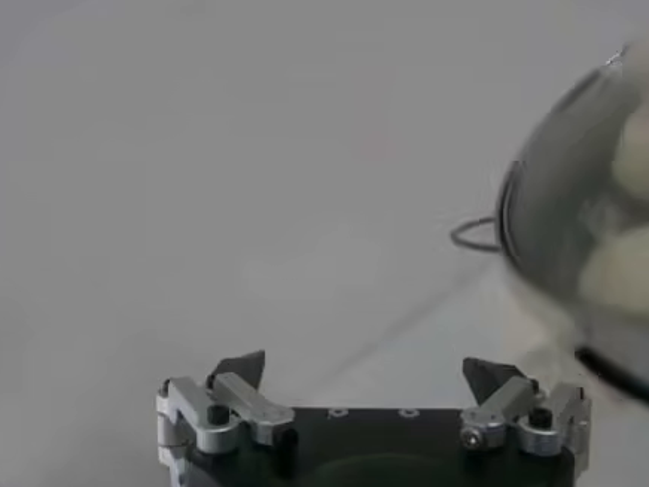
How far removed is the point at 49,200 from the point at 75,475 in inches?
20.20

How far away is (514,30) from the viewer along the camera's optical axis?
0.538 metres

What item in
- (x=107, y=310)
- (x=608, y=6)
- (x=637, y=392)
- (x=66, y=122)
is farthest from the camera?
(x=107, y=310)

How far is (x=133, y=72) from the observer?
0.567 meters

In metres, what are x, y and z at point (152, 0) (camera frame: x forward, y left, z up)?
(0.532, 0.185, 0.262)

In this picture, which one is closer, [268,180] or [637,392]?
[637,392]

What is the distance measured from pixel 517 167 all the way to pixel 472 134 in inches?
10.76

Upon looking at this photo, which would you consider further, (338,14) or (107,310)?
(107,310)

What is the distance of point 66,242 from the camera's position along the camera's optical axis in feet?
2.173

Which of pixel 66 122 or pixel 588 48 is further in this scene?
pixel 66 122

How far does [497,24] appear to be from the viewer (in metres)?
0.535

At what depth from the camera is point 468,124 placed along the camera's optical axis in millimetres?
588

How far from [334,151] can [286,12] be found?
16.4 centimetres

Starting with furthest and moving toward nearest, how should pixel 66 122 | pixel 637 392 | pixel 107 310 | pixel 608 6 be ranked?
pixel 107 310
pixel 66 122
pixel 608 6
pixel 637 392

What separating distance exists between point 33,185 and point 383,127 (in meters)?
0.446

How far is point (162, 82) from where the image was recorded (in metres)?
0.572

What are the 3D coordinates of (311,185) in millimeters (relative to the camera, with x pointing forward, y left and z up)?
(625, 16, 74)

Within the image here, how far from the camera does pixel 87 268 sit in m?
0.681

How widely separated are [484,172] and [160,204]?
0.418 meters

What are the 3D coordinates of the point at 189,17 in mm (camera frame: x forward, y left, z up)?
(540, 147, 248)

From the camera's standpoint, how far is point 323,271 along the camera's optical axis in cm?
68.1

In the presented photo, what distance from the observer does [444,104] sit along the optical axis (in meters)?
0.578

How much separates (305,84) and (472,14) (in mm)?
199
